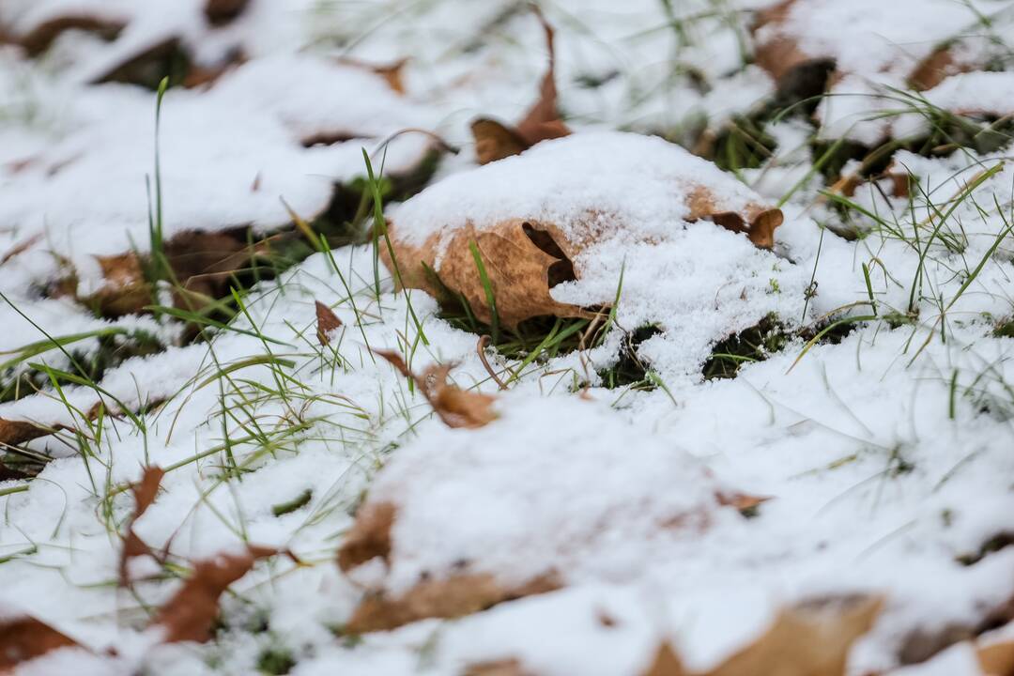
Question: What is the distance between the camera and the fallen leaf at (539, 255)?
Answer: 28.8cm, roughly.

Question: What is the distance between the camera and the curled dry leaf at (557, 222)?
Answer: 29.5cm, roughly.

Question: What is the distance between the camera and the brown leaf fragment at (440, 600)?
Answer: 21.6cm, roughly.

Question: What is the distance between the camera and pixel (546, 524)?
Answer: 22.0cm, roughly.

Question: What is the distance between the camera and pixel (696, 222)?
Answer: 30.5cm, roughly.

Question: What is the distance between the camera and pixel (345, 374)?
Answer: 29.8cm, roughly.

